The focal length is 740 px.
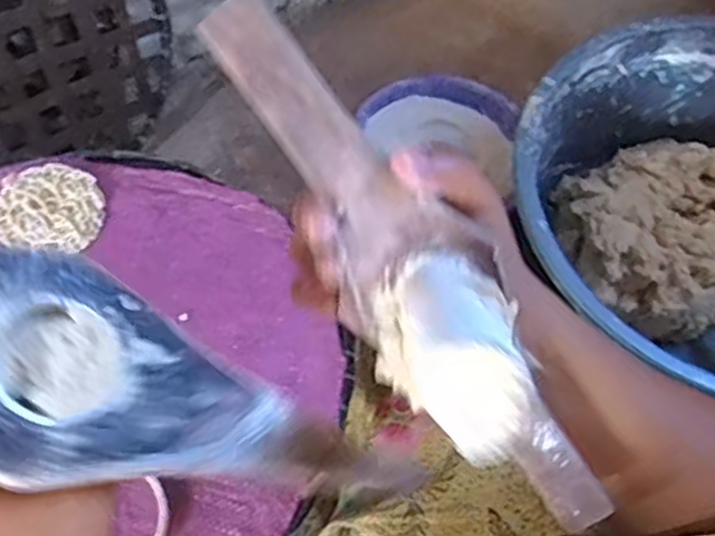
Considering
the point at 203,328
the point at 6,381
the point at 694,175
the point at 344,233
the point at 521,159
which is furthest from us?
the point at 694,175

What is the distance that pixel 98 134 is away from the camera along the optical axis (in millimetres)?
802

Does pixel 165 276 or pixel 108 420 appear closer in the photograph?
pixel 108 420

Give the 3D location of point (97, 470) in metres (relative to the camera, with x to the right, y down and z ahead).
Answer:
(-0.078, 0.061, 0.219)

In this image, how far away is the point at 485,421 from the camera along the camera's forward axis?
217 millimetres

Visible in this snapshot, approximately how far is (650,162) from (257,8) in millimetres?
576

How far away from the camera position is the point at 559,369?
335 millimetres

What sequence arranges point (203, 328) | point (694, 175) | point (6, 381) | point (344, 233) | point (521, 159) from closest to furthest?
point (6, 381) < point (344, 233) < point (203, 328) < point (521, 159) < point (694, 175)

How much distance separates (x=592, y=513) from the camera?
32.8 centimetres

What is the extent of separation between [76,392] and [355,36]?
77.7 cm

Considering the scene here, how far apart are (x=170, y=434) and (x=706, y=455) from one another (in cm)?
26.2

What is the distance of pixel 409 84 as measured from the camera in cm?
88.3

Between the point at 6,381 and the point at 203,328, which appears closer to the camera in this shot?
the point at 6,381

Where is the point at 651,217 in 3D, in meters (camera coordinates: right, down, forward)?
(0.282, -0.047, 0.701)

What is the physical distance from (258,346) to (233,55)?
277 millimetres

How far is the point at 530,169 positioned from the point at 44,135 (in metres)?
0.481

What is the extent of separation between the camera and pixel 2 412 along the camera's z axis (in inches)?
8.16

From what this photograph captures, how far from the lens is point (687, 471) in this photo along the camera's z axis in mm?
347

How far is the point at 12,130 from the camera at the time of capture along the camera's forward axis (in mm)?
734

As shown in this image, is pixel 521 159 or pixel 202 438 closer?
pixel 202 438

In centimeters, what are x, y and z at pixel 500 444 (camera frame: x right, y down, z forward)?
(4.3, 5.3, 21.4)

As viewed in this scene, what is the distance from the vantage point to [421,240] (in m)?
0.291
